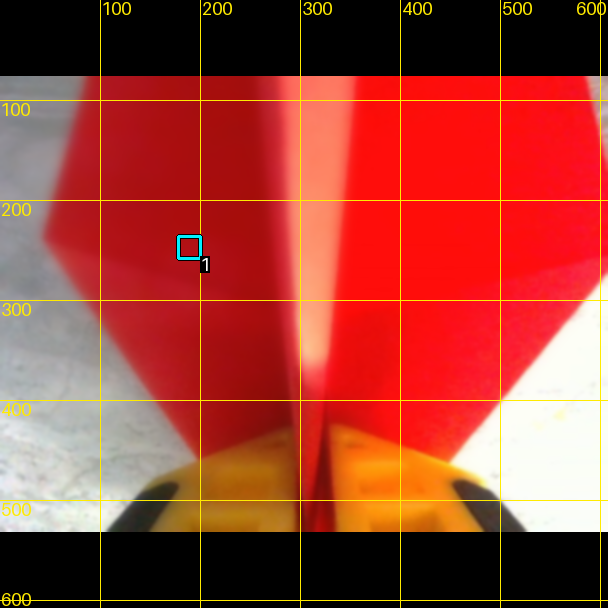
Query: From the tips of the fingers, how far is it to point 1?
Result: ~0.060 m.
